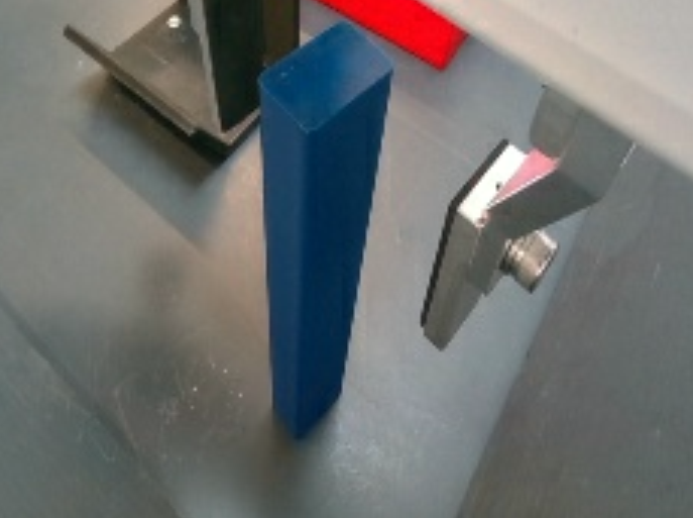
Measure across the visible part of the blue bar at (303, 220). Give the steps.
True size ≈ 14.1 cm
Endpoints: (274, 404), (334, 27)
Apparent size = √((334 − 274)² + (404 − 27)²) = 382 px
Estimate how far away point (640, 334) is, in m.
0.213
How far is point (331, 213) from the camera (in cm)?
13.9
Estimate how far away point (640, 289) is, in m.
0.230
